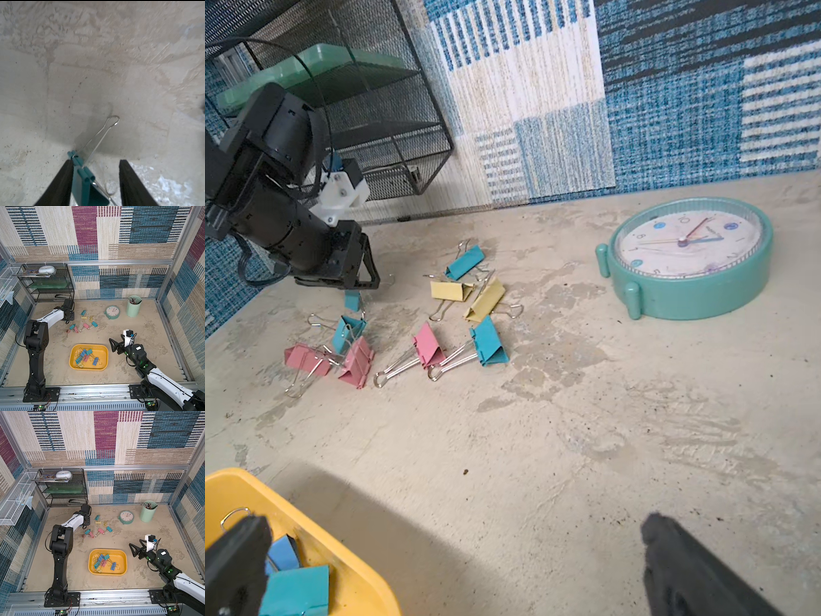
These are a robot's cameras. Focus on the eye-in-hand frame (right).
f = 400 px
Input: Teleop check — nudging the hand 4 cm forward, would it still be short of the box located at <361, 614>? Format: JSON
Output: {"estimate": true}
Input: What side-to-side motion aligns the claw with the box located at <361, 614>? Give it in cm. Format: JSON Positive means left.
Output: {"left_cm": 6.2}
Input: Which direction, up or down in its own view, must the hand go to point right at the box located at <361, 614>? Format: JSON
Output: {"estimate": "down"}
